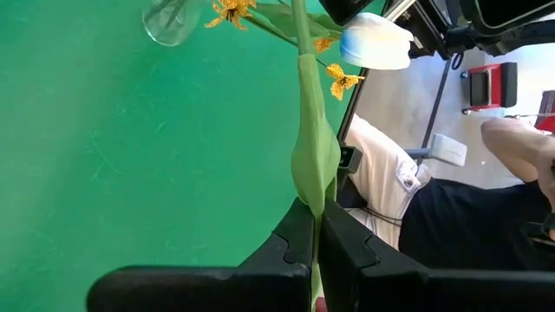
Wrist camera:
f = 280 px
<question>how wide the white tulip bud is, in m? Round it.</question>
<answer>0.03</answer>
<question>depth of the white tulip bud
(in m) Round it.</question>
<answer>0.17</answer>
